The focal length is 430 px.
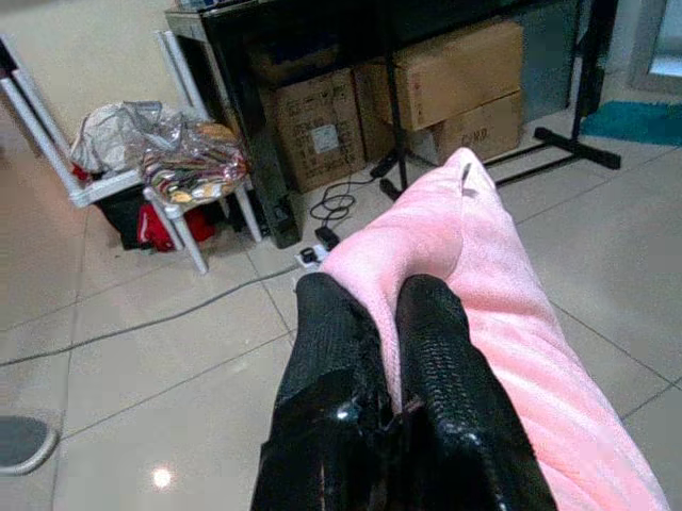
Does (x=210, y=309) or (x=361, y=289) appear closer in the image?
(x=361, y=289)

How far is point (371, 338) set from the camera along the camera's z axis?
0.069 m

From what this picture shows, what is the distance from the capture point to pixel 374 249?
92mm

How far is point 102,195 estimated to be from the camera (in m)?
1.446

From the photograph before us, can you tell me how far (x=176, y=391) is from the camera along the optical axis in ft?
3.349

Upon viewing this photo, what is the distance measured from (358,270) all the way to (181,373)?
1094 millimetres

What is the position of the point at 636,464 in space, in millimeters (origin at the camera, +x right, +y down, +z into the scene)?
(71, 52, 106)

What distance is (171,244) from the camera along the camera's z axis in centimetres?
149.8

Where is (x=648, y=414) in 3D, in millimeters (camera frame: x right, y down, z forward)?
(546, 295, 777)

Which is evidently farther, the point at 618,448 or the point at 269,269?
the point at 269,269

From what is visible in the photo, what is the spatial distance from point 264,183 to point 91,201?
635mm

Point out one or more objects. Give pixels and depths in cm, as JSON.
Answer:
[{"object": "pillow", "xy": [502, 287], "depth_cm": 13.0}]

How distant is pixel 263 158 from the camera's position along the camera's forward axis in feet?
4.078

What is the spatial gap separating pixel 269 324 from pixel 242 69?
2.156ft

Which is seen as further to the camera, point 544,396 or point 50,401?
point 50,401

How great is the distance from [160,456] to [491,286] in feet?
3.209

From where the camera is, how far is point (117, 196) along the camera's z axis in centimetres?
147.9

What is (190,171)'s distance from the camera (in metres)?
1.206
